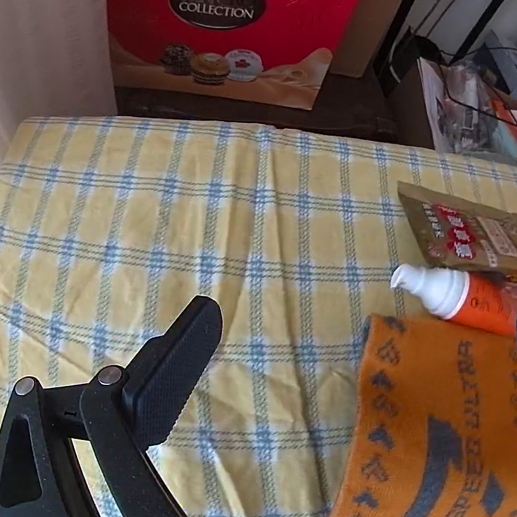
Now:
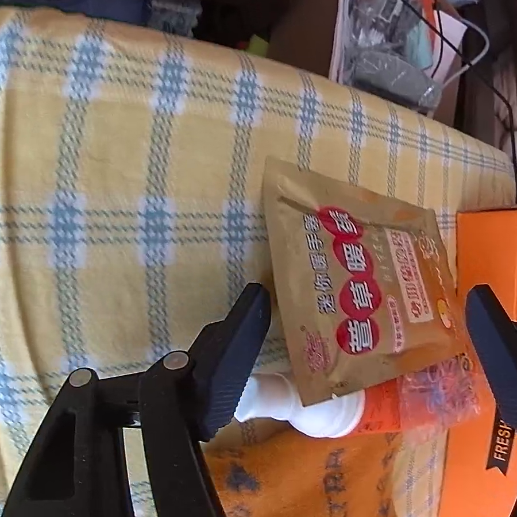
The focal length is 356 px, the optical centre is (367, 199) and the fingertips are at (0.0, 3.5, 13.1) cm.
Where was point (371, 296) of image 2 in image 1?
[468, 237]
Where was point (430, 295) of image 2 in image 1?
out of view
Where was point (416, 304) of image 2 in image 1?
[504, 247]
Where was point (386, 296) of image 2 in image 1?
[479, 239]
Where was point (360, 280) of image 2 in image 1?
[460, 229]
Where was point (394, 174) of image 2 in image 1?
[478, 191]
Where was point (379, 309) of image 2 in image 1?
[474, 243]
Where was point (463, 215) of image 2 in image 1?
out of view
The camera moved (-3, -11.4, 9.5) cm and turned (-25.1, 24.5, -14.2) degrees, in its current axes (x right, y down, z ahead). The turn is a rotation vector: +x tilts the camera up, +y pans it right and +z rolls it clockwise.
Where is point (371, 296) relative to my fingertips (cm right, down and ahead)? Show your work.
Same point in image 1: (468, 237)
Lens distortion: small
Corrected for the turn = (468, 237) rotated by (25.1, -24.5, 14.2) degrees = (320, 82)
Disparity in y = 82 − 296 = -214 px
Pixels from centre = 82 − 199 = -117 px
Depth = (focal length × move down − pixels from centre × move ahead) / disparity = (356 × (-11.4) − (-117) × 9.5) / (-214) = (-4058.4 − (-1111.5)) / (-214) = -2946.9 / (-214) = 13.8 cm
Right of the camera ≈ 0.1 cm
Down from the camera ≈ 3.9 cm
Offset = (right, down, depth) − fingertips = (0.1, 3.9, 13.8) − (0.0, 3.5, 13.1) = (0.1, 0.4, 0.7) cm
Between the fingers? maybe
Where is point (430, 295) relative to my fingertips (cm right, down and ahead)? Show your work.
Same point in image 1: out of view, so can't triangulate
Depth by eye ≈ 17.3 cm
Right of the camera ≈ 3.2 cm
Down from the camera ≈ 4.9 cm
Offset = (right, down, depth) − fingertips = (3.2, 4.9, 17.3) − (0.0, 3.5, 13.1) = (3.2, 1.4, 4.2) cm
Between the fingers? no
